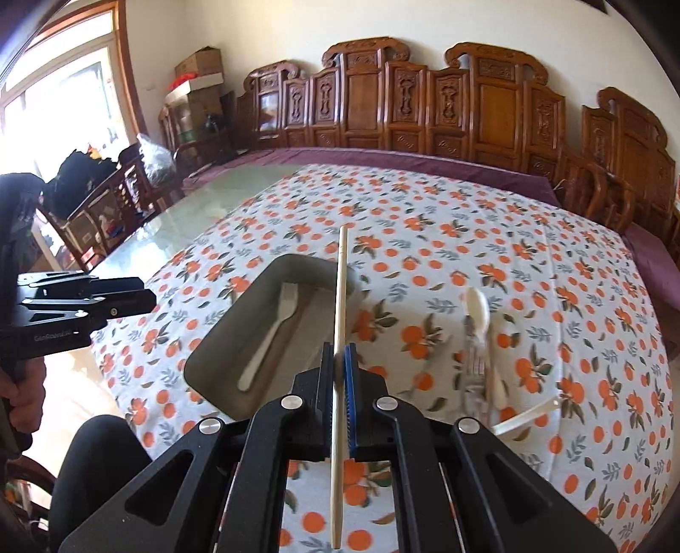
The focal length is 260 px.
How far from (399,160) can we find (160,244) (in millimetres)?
1004

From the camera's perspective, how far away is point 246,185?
2.426 ft

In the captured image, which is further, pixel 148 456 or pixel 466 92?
pixel 466 92

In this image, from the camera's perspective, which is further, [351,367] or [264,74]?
[264,74]

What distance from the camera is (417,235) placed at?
16.98 inches

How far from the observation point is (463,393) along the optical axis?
0.228m

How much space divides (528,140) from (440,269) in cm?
108.1

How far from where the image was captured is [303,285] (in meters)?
0.361

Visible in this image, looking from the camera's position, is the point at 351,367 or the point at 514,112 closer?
the point at 351,367

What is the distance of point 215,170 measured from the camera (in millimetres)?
1391

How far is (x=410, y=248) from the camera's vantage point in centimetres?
40.6

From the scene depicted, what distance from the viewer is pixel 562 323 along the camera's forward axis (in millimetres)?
258

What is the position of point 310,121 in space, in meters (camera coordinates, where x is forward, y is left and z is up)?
(1.368, 0.173, 1.016)

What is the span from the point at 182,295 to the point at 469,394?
0.441 metres

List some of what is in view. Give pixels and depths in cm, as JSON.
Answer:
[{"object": "pale wooden chopstick", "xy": [340, 340], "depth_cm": 12.4}, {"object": "grey metal tray", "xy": [213, 374], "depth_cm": 26.0}]

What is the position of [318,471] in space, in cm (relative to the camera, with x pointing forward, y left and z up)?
(19.1, 1.8, -16.5)

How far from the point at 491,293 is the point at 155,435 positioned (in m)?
0.468

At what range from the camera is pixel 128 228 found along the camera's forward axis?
3.151ft
